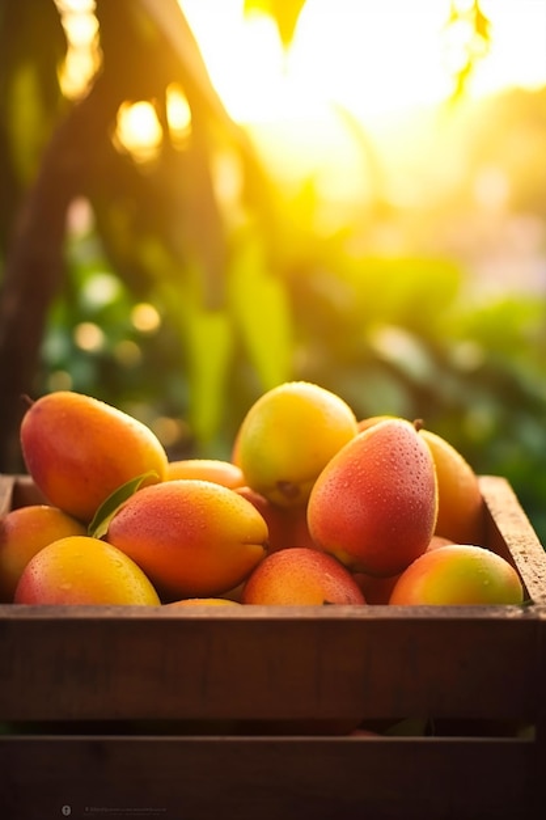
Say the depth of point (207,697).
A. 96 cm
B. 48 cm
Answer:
A
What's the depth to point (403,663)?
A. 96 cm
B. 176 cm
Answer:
A
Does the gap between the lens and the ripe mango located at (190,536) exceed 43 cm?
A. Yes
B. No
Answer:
A
